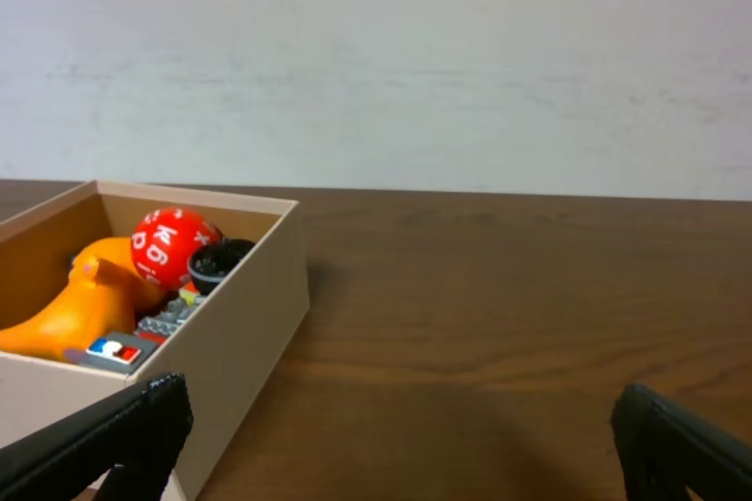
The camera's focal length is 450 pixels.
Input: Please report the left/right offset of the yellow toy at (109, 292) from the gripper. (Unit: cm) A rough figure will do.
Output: 19 centimetres left
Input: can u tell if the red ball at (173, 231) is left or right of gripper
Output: Left
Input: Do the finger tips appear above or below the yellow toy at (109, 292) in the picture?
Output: Below
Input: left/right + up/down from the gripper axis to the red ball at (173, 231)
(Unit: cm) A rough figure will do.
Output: 16 centimetres left / 5 centimetres down
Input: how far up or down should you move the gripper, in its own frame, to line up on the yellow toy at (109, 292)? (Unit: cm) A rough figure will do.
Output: 8 centimetres down
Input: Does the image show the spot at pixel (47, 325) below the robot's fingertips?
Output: No
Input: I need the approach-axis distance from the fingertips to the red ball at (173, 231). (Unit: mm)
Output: Around 222 millimetres
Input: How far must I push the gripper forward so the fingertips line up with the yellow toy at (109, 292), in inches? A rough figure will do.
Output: Around 7 inches
